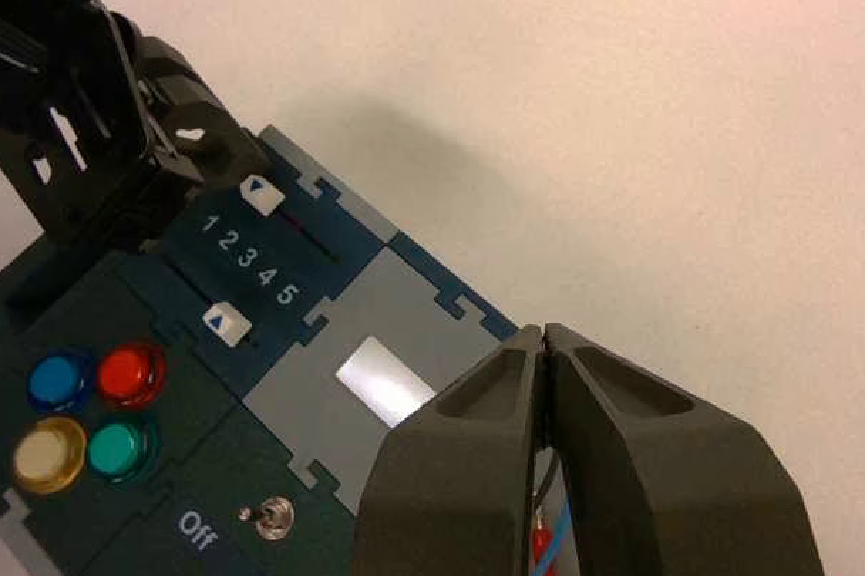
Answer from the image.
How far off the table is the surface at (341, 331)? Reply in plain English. It's 8.6 centimetres up.
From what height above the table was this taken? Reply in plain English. It's 36.8 centimetres up.
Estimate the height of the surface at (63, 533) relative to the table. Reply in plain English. Its height is 8.9 centimetres.
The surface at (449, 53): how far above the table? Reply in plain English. Its height is 0.0 centimetres.
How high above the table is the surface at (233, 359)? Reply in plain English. Its height is 8.8 centimetres.
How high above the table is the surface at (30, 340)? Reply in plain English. Its height is 9.0 centimetres.
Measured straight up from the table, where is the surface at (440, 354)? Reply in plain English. It's 8.6 centimetres up.
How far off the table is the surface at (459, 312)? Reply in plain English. It's 8.6 centimetres up.
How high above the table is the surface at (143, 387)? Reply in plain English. Its height is 9.5 centimetres.
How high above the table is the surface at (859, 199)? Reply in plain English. It's 0.0 centimetres up.
